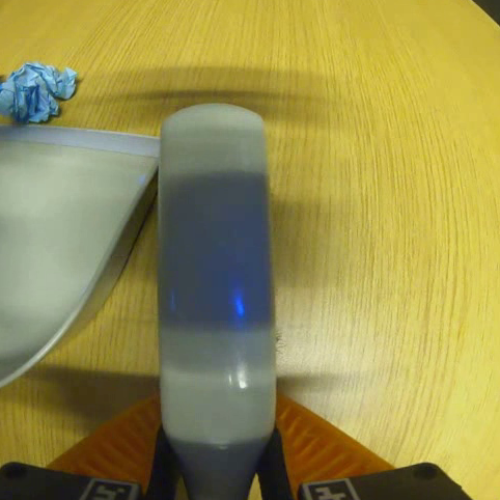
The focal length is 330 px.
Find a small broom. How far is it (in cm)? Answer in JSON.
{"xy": [215, 274], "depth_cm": 9.4}
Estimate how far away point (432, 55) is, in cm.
14.8
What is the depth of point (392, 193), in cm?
14.0
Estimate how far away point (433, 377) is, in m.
0.131
